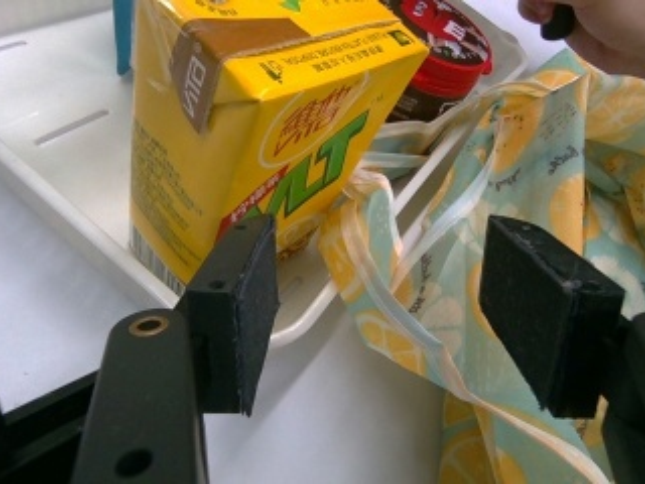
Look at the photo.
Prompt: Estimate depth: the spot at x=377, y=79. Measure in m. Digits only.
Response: 0.114

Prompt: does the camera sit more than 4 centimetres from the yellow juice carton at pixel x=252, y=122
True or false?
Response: True

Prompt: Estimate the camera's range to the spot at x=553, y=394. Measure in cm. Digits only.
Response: 7.5

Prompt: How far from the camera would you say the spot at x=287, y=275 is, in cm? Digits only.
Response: 19.5

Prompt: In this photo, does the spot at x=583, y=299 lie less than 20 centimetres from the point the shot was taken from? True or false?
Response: True

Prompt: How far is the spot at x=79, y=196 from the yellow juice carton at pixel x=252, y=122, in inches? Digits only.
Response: 4.9

